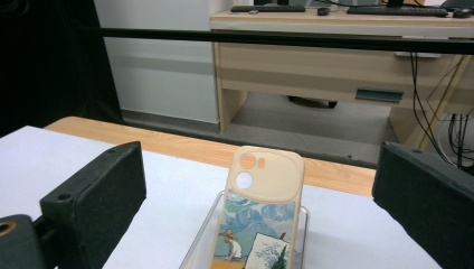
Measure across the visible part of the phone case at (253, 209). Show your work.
Physical size ≈ 7.6 cm
Opposite edges: (224, 206), (297, 216)
Size in pixels = √((297 − 224)² + (216 − 206)²) = 74 px
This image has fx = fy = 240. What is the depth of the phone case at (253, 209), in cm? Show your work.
Depth = focal length × physical size ÷ size in pixels = 240 × 7.6 ÷ 74 = 24.6 cm
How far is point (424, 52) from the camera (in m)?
0.829
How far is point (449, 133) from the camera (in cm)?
134.5
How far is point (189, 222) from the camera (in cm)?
32.9
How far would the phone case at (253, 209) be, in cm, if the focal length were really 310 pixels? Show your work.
Depth = focal length × physical size ÷ size in pixels = 310 × 7.6 ÷ 74 = 31.8 cm
